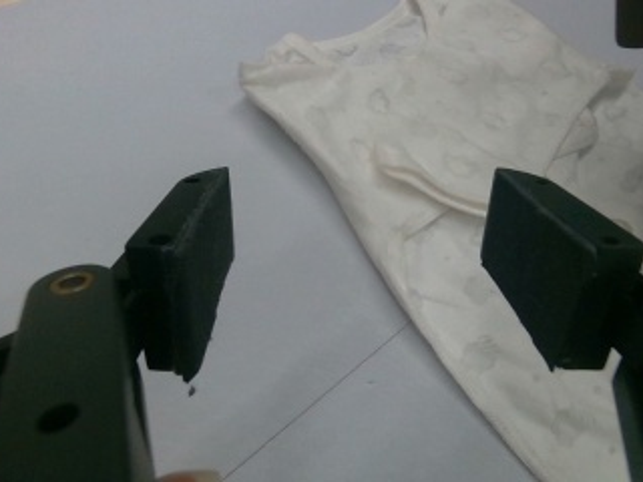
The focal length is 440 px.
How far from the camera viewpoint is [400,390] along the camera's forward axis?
17.7cm

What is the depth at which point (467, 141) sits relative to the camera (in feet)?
0.788

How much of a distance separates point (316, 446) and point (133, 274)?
0.383 ft

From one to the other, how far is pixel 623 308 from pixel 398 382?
0.371 ft

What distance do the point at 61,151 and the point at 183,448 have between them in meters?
0.156

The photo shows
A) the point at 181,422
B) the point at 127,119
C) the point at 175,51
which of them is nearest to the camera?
the point at 181,422

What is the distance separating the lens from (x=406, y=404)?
0.175 m

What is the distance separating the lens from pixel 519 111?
0.855 feet

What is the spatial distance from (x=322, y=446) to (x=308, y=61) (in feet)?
0.692

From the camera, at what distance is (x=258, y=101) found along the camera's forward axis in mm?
229

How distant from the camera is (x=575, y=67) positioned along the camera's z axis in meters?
0.275

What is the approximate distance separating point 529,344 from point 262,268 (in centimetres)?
12.3

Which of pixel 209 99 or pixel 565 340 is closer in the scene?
pixel 565 340

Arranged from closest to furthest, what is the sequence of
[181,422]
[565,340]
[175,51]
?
[565,340]
[181,422]
[175,51]

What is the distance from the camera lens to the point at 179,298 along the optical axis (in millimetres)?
78

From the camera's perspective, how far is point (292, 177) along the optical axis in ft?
0.742

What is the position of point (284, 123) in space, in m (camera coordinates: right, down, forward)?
(-0.019, -0.060, 0.223)

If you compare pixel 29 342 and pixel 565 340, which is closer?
pixel 29 342

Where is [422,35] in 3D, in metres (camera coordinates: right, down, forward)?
(0.070, -0.143, 0.299)

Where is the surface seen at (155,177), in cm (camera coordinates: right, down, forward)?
(-8.2, -3.1, 21.6)

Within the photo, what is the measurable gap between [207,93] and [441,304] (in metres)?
0.173

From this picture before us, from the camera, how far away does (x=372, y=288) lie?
199 mm
